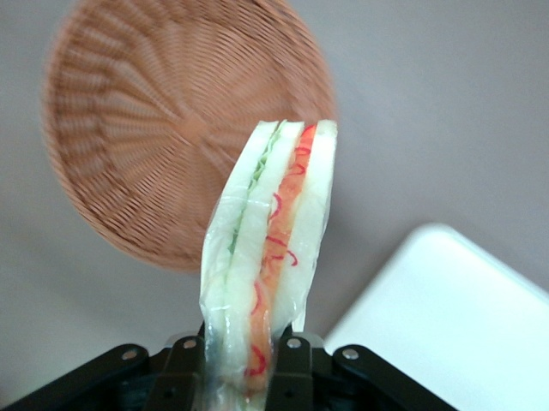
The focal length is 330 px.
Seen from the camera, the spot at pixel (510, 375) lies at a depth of 39 centimetres.
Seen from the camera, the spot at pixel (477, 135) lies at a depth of 34 centimetres.
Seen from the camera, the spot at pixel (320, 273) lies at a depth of 39 centimetres.
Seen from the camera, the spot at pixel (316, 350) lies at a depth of 12 centimetres.
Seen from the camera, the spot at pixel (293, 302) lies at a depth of 13 centimetres.
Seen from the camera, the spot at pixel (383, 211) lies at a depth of 37 centimetres.
